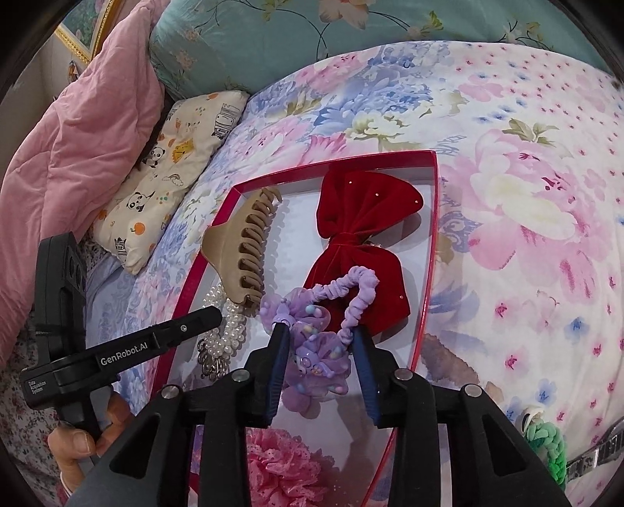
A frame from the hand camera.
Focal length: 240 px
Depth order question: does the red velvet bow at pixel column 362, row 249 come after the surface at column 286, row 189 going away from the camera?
Nope
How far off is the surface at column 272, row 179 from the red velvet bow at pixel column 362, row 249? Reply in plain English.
Just about 5.0 inches.
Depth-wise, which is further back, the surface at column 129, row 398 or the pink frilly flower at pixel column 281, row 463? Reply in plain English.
Farther: the surface at column 129, row 398
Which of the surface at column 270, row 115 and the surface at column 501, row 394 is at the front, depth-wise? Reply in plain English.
The surface at column 501, row 394 is closest.
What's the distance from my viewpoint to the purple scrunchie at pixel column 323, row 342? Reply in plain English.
That's 4.7 inches.
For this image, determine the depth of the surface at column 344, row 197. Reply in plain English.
The depth is 6.5 inches.
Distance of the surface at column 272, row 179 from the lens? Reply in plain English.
8.7 inches from the camera.
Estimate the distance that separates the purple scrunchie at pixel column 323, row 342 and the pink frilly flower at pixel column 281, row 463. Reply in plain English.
2.9 inches or so.
